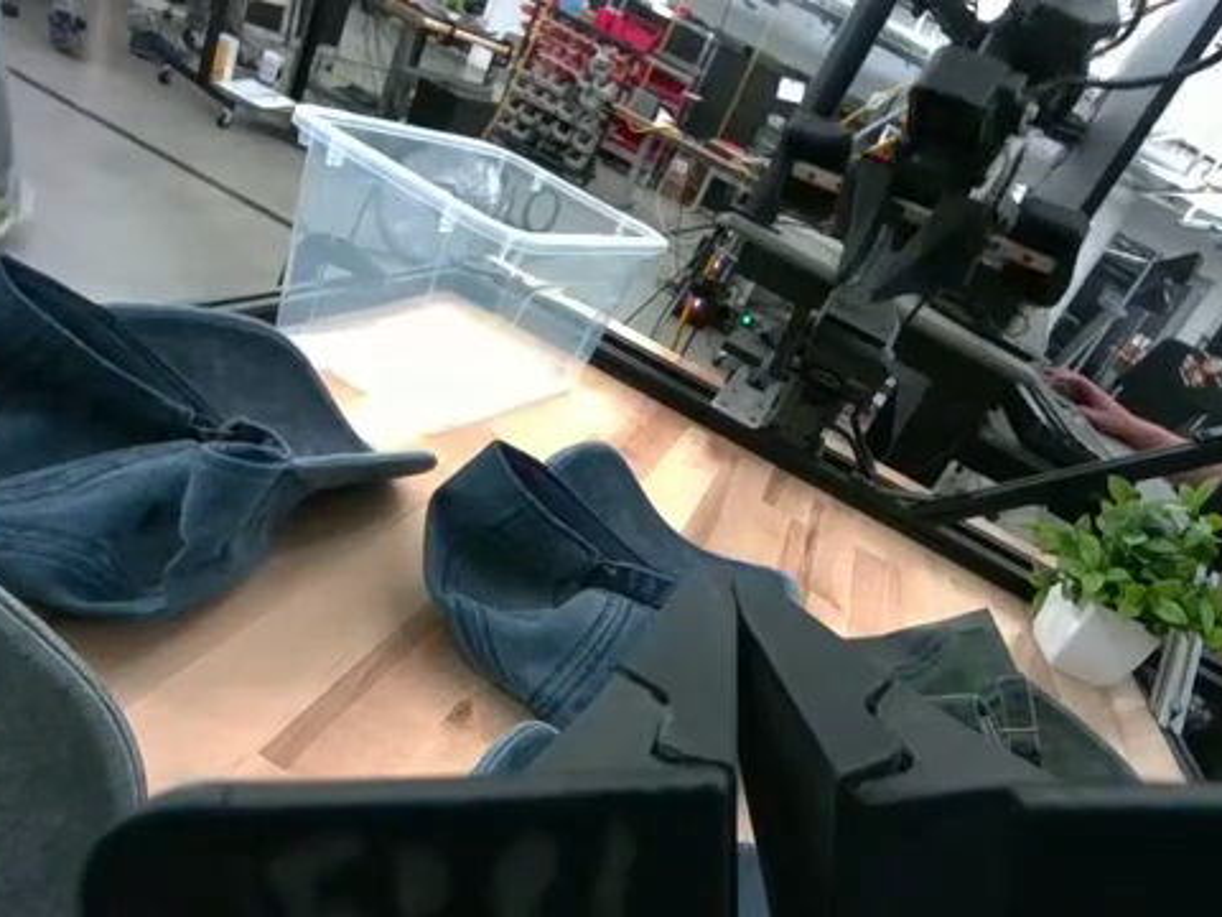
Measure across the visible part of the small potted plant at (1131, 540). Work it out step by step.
Physical size ≈ 12.1 cm
Endpoints: (1120, 480), (1153, 648)
Apparent size = √((1153 - 1120)² + (648 - 480)²) = 171 px
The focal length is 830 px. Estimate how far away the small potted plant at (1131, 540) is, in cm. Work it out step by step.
Depth = focal length · physical size / apparent size = 830 · 12.1 / 171 = 58.7 cm
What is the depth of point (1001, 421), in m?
0.93
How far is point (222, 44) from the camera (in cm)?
343.0
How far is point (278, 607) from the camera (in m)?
0.34
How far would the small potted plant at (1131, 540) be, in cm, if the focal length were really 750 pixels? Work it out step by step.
Depth = focal length · physical size / apparent size = 750 · 12.1 / 171 = 53.1 cm
